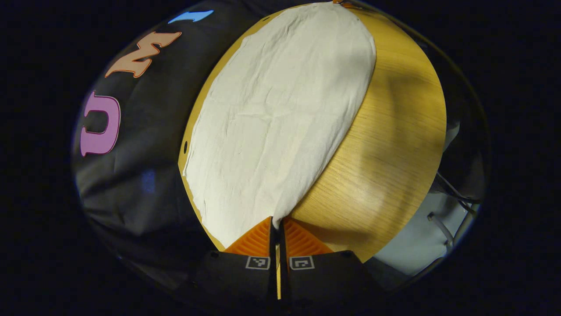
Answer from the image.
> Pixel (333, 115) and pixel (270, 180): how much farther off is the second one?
41 millimetres
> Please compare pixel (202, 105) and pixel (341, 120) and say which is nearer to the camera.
Pixel (341, 120)
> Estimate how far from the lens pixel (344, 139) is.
111 millimetres
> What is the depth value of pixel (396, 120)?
80 millimetres
